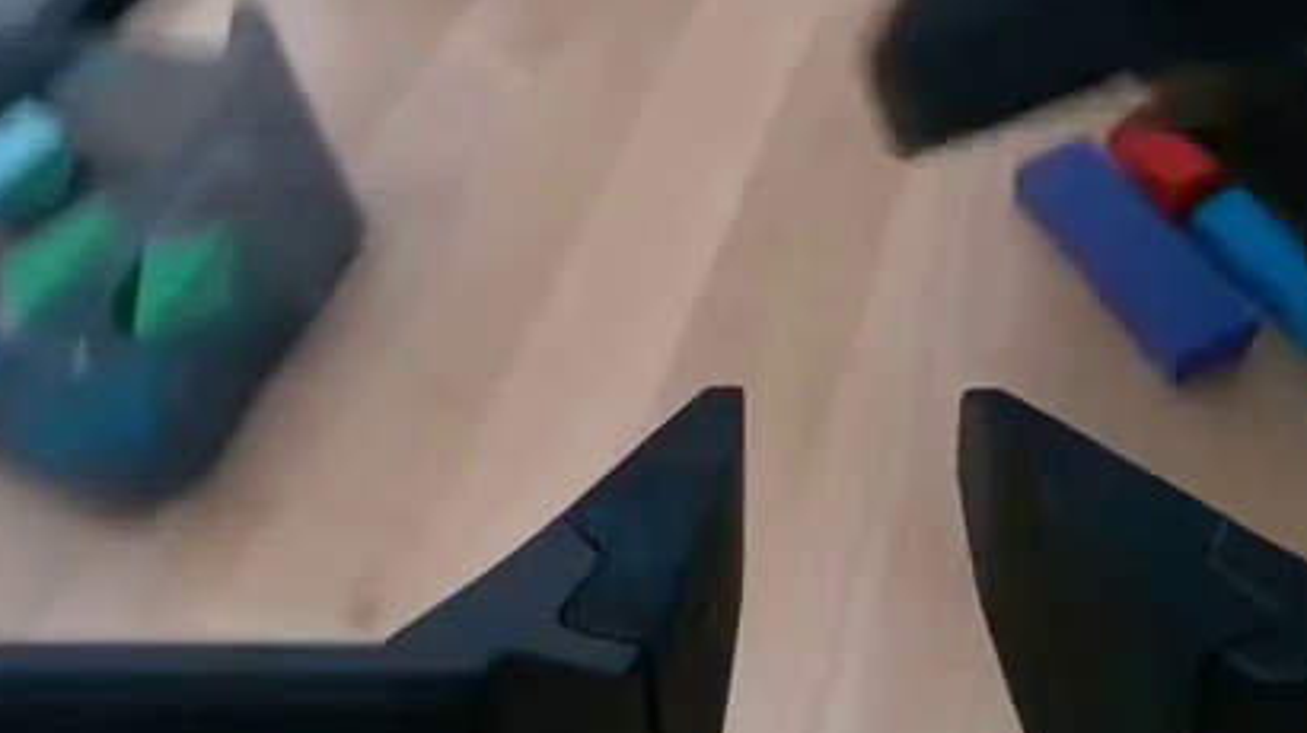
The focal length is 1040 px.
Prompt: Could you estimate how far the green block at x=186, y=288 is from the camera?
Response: 271 millimeters.

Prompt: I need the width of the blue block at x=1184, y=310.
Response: 28 millimeters.

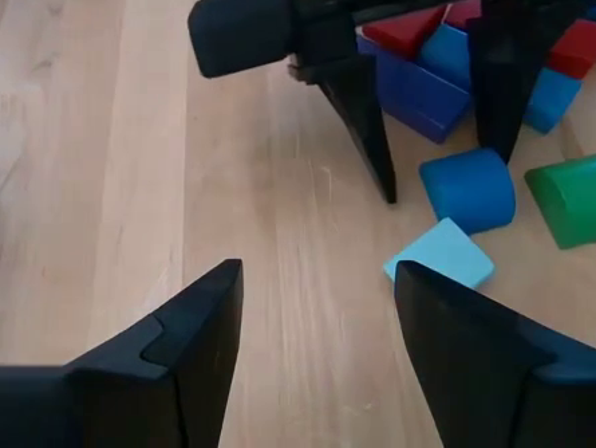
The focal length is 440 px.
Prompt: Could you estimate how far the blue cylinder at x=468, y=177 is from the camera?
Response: 189 millimeters.

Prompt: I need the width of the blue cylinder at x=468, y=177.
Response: 34 millimeters.

